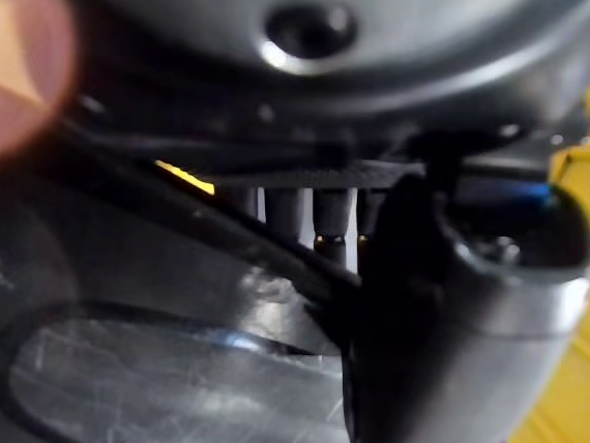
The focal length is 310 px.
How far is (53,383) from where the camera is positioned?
0.263ft

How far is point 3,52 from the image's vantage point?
0.05m

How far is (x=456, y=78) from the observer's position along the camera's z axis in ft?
0.14

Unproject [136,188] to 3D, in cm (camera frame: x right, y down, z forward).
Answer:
(-3.4, -0.7, 6.9)

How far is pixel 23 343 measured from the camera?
76 mm

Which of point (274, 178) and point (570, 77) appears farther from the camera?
point (274, 178)

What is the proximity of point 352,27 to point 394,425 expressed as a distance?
7.0 centimetres

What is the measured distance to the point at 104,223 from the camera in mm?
73

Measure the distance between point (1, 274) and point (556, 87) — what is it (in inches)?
4.39

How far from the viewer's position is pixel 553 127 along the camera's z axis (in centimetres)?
4.7

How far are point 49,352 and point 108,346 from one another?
1.4 centimetres

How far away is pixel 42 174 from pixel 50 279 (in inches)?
1.02

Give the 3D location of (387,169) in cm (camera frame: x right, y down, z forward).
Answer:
(1.9, -1.1, 6.3)

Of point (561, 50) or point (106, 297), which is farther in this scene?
point (106, 297)

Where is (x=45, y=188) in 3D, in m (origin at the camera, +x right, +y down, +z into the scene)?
(-0.052, -0.007, 0.068)

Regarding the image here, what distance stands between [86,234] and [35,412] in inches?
2.08

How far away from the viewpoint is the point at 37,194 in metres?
0.07

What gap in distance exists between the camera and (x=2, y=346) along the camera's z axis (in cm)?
7.5

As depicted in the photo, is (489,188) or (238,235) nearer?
(489,188)

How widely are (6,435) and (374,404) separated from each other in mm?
94

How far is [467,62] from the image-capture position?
0.04 metres
